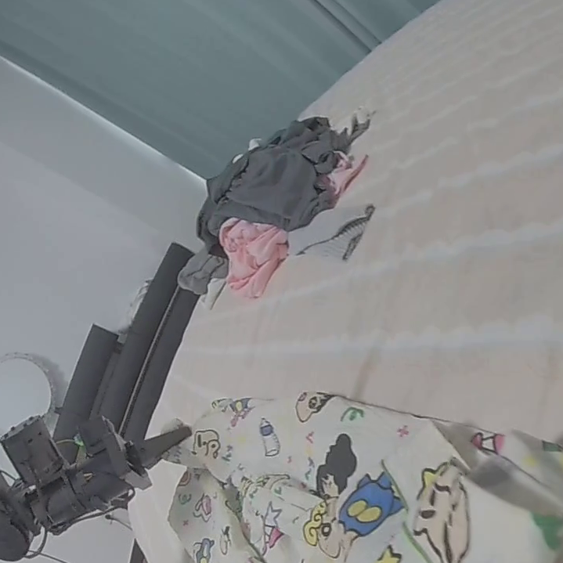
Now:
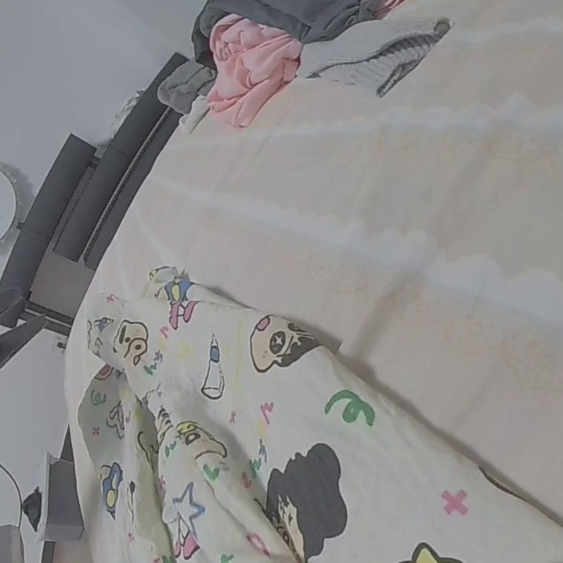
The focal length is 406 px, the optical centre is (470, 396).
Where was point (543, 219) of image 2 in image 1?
[426, 303]
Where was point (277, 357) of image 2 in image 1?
[313, 409]
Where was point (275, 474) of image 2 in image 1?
[319, 468]
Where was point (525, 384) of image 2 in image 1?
[426, 375]
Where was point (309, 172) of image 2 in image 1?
[313, 316]
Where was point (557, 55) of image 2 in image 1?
[427, 215]
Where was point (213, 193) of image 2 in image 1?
[247, 346]
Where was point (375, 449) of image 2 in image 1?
[366, 425]
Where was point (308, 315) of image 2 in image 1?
[327, 390]
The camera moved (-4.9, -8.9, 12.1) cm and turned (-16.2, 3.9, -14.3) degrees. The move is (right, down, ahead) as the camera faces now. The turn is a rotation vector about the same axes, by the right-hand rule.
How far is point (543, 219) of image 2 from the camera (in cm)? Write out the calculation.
Same point in image 1: (426, 303)
Lens distortion: too large to triangulate
Estimated depth: about 13.5 cm
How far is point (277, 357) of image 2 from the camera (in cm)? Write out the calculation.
Same point in image 1: (313, 409)
Lens distortion: too large to triangulate
Estimated depth: about 16.1 cm
